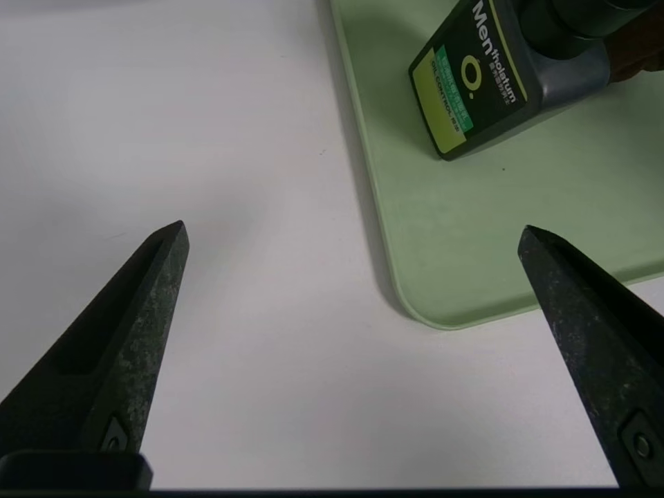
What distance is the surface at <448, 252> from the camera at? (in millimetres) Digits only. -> 272
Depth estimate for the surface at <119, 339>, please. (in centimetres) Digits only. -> 7.9
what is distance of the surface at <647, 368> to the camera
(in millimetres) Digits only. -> 77
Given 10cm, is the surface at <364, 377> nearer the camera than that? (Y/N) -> N.
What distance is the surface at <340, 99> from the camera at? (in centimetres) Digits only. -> 26.8
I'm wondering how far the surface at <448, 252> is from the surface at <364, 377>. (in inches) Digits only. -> 3.5
